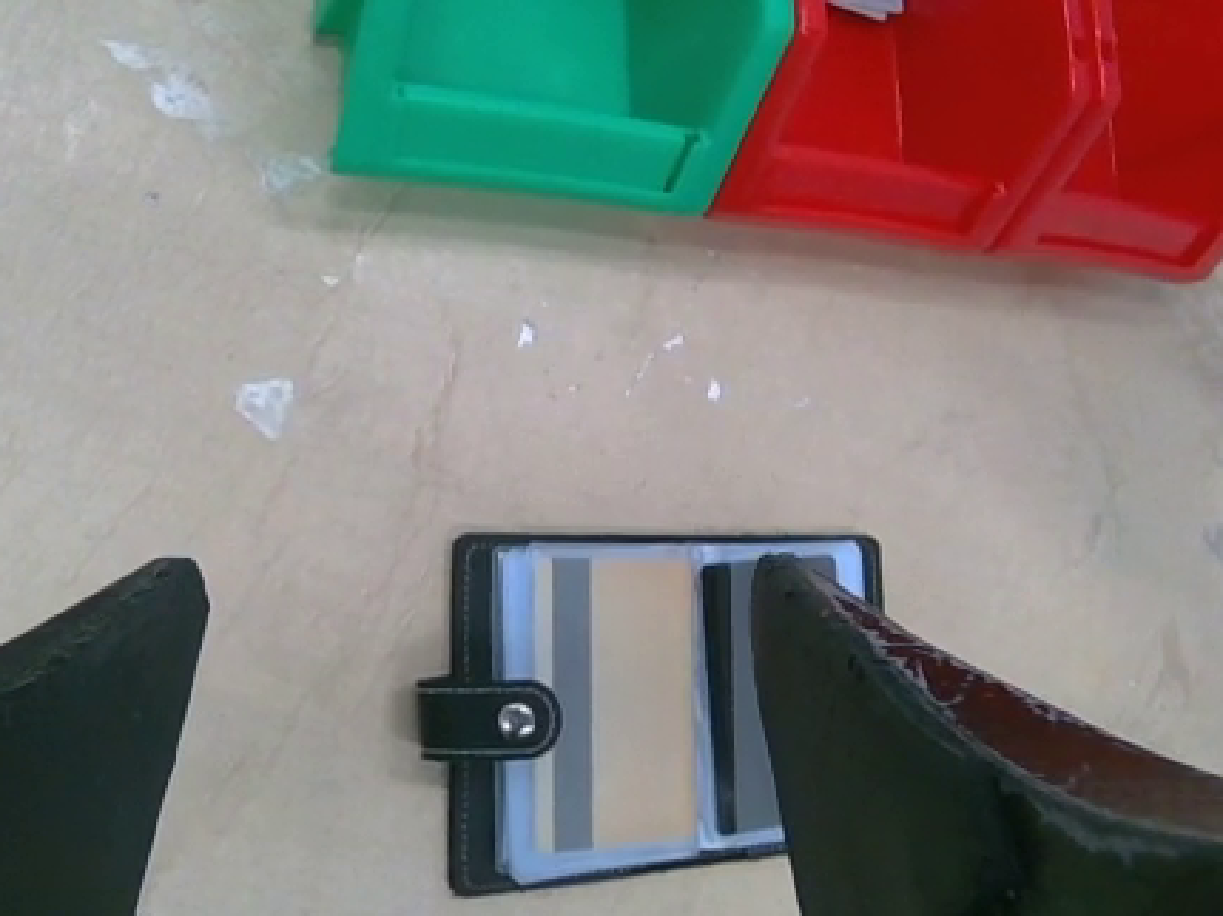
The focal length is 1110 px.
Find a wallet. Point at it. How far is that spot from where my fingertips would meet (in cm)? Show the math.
Where the fingertips would meet: pixel (473, 582), depth ≈ 14.8 cm
Wallet: pixel (593, 721), depth ≈ 33.2 cm
Ahead = object depth − fingertip depth = 33.2 − 14.8 = 18.4 cm
Right of the fingertips ≈ 2.6 cm
Down from the fingertips ≈ 7.3 cm
Straight-line distance = √(ahead² + right² + down²) = √(18.4² + 2.6² + 7.3²) = 20.0 cm
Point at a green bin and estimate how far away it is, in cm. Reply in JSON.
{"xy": [504, 61], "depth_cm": 35.9}
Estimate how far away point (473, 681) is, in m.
0.309
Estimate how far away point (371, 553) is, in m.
0.322
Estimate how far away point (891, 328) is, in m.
0.414
